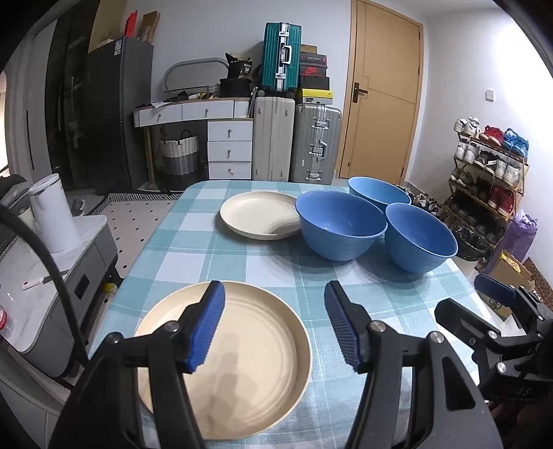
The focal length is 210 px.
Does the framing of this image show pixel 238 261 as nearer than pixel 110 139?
Yes

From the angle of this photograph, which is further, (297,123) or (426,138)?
(426,138)

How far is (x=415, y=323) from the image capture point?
253 mm

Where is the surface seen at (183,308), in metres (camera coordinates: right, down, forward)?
(-0.119, 0.104, 0.245)

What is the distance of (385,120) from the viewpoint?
1.843 meters

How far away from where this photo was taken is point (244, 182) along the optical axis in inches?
26.20

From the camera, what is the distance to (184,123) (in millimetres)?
1741

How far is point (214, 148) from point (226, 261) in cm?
138.6

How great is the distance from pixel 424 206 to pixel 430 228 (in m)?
1.608

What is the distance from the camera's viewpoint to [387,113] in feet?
5.894

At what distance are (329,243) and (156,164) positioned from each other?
1940 mm

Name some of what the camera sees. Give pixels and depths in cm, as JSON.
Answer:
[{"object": "teal checked tabletop", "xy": [272, 262], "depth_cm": 36.3}]

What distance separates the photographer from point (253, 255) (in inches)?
14.77

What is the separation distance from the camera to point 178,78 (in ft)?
4.786

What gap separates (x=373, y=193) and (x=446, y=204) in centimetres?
150.4

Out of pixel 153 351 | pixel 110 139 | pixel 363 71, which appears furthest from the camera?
pixel 363 71

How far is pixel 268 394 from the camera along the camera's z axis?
6.77 inches

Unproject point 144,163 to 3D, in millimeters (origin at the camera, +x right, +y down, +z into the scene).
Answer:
(-1247, -627, 1687)
